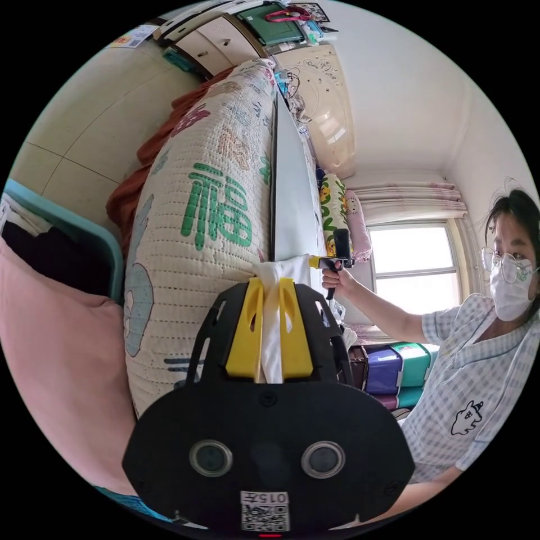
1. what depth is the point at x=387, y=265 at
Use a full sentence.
Relative to the camera, the point at x=387, y=265 sits at a depth of 263 centimetres.
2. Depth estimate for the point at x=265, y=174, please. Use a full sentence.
Relative to the camera, the point at x=265, y=174 sits at a depth of 38 centimetres.
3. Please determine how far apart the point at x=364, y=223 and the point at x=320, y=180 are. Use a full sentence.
The straight-line distance between the point at x=364, y=223 and the point at x=320, y=180 is 96 centimetres.
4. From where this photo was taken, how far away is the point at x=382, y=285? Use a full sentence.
The point at x=382, y=285 sits 263 centimetres from the camera.
